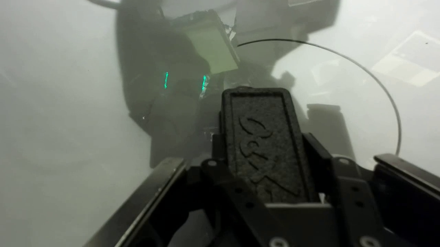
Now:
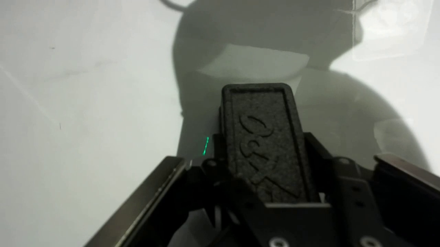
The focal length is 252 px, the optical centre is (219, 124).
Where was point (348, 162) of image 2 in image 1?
on the gripper
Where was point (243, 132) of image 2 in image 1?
moved
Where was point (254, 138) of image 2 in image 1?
moved
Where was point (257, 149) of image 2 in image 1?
moved
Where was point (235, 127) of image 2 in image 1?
moved
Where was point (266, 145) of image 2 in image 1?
moved
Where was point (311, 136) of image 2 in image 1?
on the gripper
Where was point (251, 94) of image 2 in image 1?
moved
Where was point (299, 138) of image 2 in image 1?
on the gripper
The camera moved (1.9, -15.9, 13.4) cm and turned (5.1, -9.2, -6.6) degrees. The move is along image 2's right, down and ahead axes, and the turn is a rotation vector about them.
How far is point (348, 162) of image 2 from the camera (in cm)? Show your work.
In image 1: it moves with the camera, so can't triangulate
Estimated depth ≈ 12.4 cm
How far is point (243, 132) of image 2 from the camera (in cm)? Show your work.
In image 1: it moved, so can't triangulate
Estimated depth ≈ 15.4 cm
